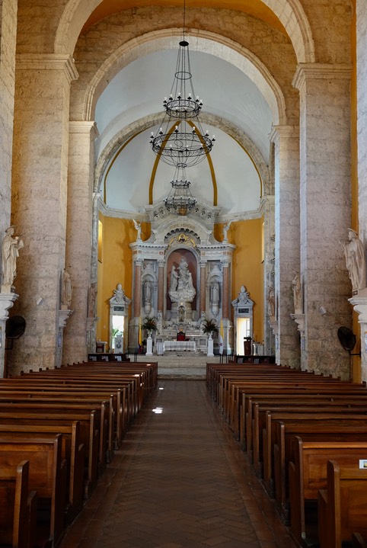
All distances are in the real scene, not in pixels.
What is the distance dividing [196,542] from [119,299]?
2087 cm

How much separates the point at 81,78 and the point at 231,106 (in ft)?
26.2

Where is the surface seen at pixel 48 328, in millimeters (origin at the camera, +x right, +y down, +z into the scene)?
(-2629, 1052, 10930)

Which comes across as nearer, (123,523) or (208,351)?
(123,523)

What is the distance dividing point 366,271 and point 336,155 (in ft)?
12.9

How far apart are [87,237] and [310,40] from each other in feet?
23.2

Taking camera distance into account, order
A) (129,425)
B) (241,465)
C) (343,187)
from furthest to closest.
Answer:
(343,187), (129,425), (241,465)

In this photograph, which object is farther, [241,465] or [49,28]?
[49,28]

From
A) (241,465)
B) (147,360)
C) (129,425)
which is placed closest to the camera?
(241,465)

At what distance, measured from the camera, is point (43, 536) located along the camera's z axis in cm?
327

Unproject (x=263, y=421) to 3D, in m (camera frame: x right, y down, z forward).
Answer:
(0.71, 1.32, 5.04)

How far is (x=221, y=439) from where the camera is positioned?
271 inches

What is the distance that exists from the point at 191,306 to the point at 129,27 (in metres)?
13.5

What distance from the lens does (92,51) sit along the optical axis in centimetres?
1493

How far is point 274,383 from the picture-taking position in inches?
291

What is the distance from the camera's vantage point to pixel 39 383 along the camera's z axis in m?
6.94

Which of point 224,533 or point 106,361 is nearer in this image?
point 224,533

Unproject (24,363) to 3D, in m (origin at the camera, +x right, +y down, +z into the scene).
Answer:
(-3.10, 1.76, 10.98)

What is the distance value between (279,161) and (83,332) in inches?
268

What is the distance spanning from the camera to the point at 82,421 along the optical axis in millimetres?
4426

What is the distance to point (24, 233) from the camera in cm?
1130

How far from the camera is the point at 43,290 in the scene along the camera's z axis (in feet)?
36.4

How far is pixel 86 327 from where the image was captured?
14039 mm
